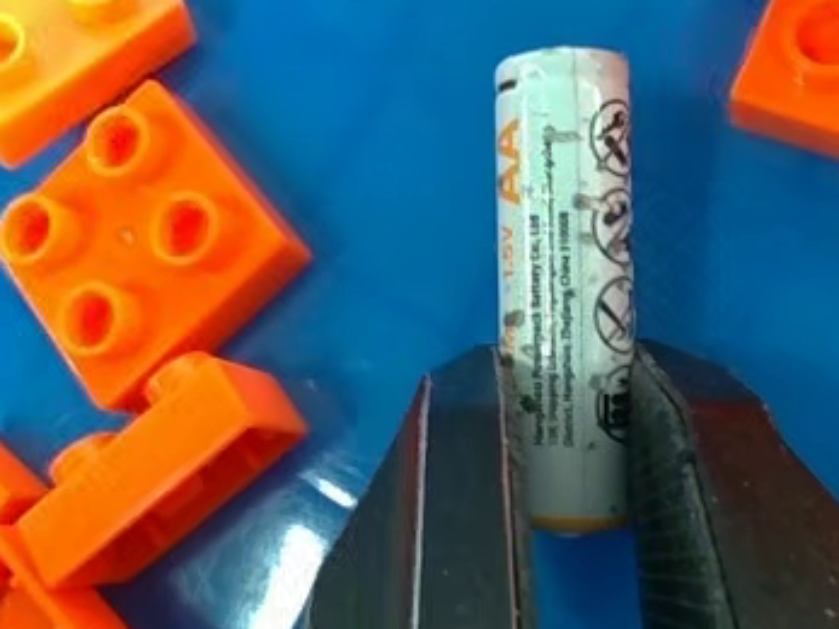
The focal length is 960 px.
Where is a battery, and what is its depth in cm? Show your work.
Position in the image: (562, 97)
Endpoints: (562, 49), (570, 530)
Span in the image = √((570 − 562)² + (530 − 49)²) = 481 px
Actual span ≈ 4.8 cm
Distance = focal length × actual span ÷ span in the image = 960 × 4.8 ÷ 481 = 9.6 cm
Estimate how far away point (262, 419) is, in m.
0.109
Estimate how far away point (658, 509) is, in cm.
7.9
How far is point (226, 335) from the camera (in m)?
0.123
